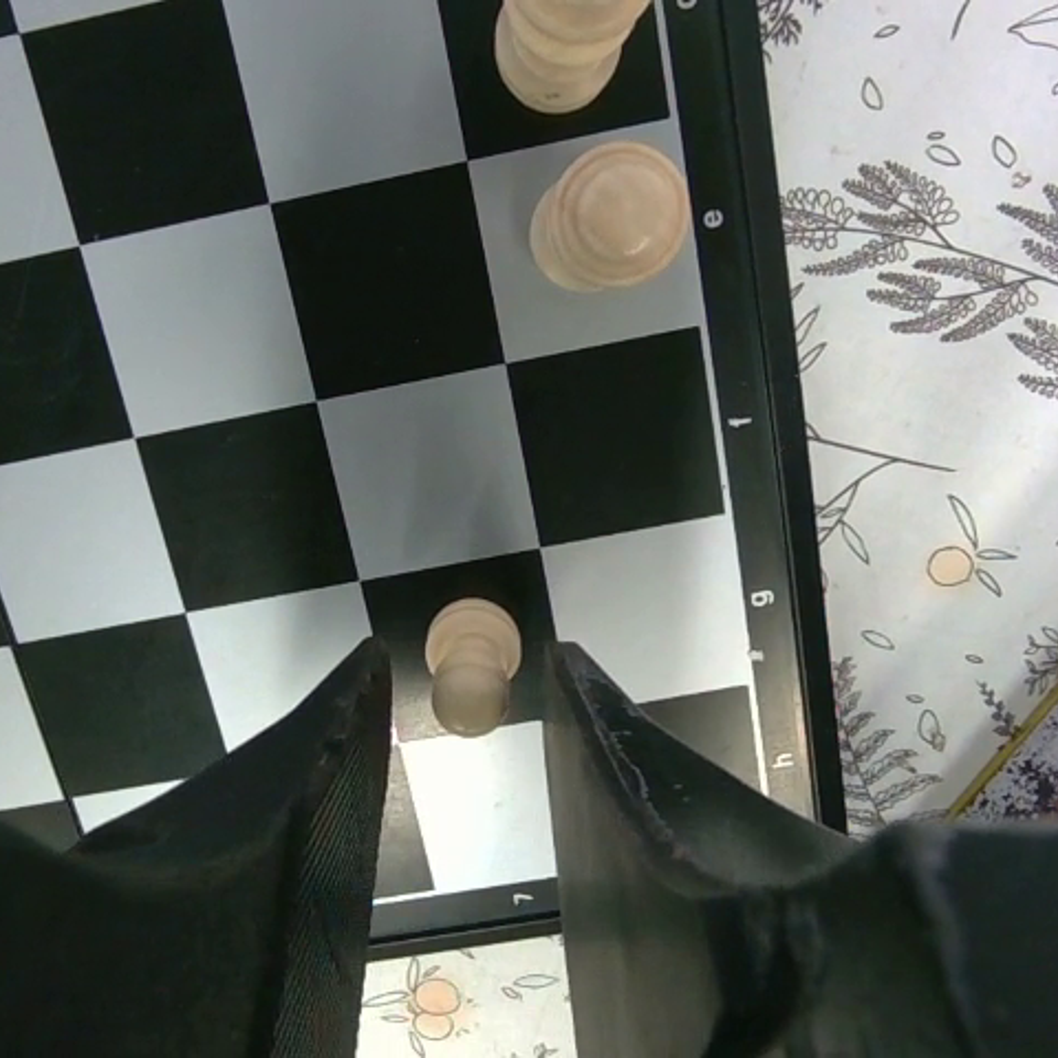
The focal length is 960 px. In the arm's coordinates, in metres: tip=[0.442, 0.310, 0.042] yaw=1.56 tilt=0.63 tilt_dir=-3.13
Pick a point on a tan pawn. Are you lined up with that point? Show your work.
Tan pawn: pixel (611, 221)
Spot straight below the gripper: (469, 656)
Gap right in the picture ≈ 0.017 m
Gap up in the picture ≈ 0.062 m
Picture right, in the arm's axes = (cos(yaw), sin(yaw)) = (cos(1.56), sin(1.56)) = (0.011, 1.000)
Picture up, in the arm's axes = (-sin(yaw), cos(yaw)) = (-1.000, 0.011)
Move = gap right × picture right + gap up × picture up = 0.017 × (0.011, 1.000) + 0.062 × (-1.000, 0.011) = (-0.062, 0.018) m
New position = tip + move = (0.442, 0.310) + (-0.062, 0.018) = (0.380, 0.328) m
Distance to move = √((-0.062)² + 0.018²) = 0.065 m
Lined up (within 0.02 m)? 0.065 ≥ 0.02, so no
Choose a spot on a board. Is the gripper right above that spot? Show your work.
Board: pixel (164, 329)
Spot straight below the gripper: (469, 656)
Gap right in the picture ≈ -0.050 m
Gap up in the picture ≈ 0.050 m
Picture right, in the arm's axes = (cos(yaw), sin(yaw)) = (cos(1.56), sin(1.56)) = (0.011, 1.000)
Picture up, in the arm's axes = (-sin(yaw), cos(yaw)) = (-1.000, 0.011)
Move = gap right × picture right + gap up × picture up = -0.050 × (0.011, 1.000) + 0.050 × (-1.000, 0.011) = (-0.051, -0.049) m
New position = tip + move = (0.442, 0.310) + (-0.051, -0.049) = (0.391, 0.261) m
Distance to move = √((-0.051)² + (-0.049)²) = 0.071 m
Lined up (within 0.02 m)? 0.071 ≥ 0.02, so no
